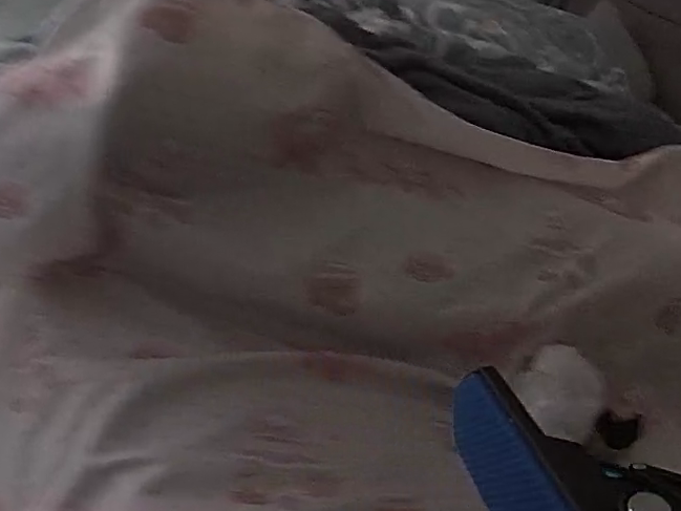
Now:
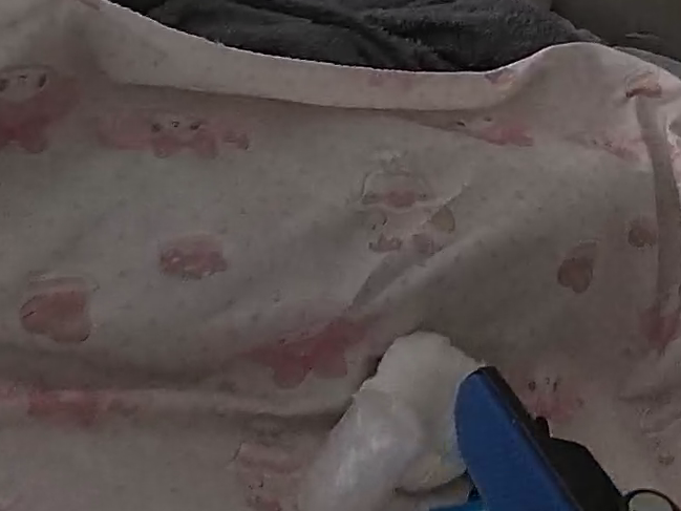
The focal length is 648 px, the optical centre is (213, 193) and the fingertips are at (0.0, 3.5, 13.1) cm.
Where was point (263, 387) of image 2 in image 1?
[452, 368]
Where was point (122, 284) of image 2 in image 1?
[379, 278]
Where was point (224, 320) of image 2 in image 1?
[445, 312]
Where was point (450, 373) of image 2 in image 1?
[581, 375]
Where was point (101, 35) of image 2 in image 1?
[370, 93]
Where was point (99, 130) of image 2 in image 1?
[355, 164]
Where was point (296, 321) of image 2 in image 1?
[489, 319]
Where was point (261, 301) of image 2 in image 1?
[469, 302]
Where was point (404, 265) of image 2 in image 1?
[559, 292]
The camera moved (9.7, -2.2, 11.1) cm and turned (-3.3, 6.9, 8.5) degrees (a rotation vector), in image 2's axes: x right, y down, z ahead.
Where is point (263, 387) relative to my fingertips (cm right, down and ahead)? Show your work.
Same point in image 1: (452, 368)
Lens distortion: too large to triangulate
Estimated depth ≈ 29.3 cm
Right of the camera ≈ 2.3 cm
Down from the camera ≈ 9.1 cm
From the fingertips = (right, down, depth) - fingertips = (2.3, 9.1, 29.3) - (0.0, 3.5, 13.1) = (2.3, 5.6, 16.2) cm
Between the fingers? no
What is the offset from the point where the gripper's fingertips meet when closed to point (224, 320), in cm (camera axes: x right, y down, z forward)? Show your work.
Same point in image 1: (445, 312)
Lens distortion: too large to triangulate
Estimated depth ≈ 27.7 cm
Right of the camera = (x - centre x) × depth / focal length = (224 - 213) × 27.7 / 648 = 0.5 cm
Down from the camera = (y - centre y) × depth / focal length = (320 - 193) × 27.7 / 648 = 5.4 cm
From the fingertips = (right, down, depth) - fingertips = (0.5, 5.4, 27.7) - (0.0, 3.5, 13.1) = (0.5, 1.9, 14.6) cm
Between the fingers? no
